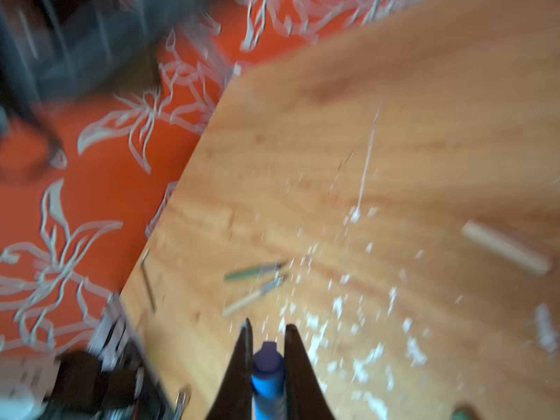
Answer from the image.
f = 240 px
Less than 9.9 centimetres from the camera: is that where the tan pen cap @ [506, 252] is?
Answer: No
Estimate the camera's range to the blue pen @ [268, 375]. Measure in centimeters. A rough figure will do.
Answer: 7
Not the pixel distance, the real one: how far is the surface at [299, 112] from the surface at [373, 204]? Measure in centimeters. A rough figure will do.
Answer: 25
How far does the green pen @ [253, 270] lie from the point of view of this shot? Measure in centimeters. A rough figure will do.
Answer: 37
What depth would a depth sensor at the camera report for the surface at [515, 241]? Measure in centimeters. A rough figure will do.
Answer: 21
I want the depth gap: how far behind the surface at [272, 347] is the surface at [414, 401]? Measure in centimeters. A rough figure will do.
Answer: 13
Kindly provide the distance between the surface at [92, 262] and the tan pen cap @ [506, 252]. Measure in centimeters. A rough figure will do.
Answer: 80
